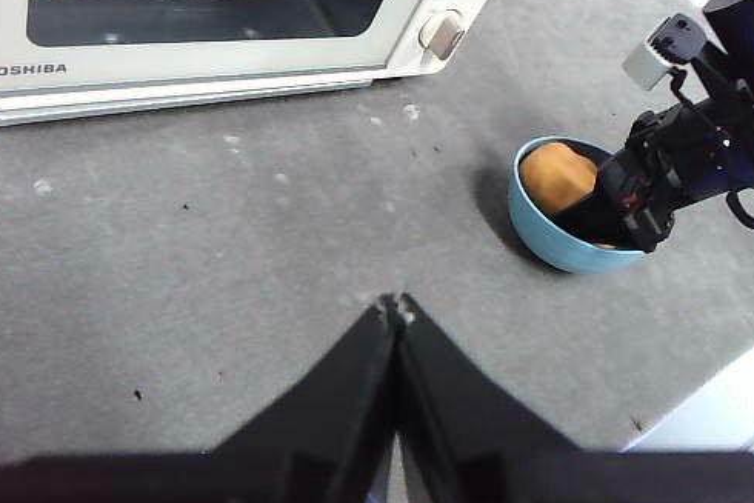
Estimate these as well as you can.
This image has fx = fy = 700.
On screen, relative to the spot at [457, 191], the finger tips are lower.
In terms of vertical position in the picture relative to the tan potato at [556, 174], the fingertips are further down.
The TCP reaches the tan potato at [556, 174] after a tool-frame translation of 4.6 inches right, 4.2 inches down and 14.8 inches forward.
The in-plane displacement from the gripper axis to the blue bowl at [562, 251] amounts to 4.6 inches right and 5.9 inches down.
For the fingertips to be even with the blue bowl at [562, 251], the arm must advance 13.2 inches.
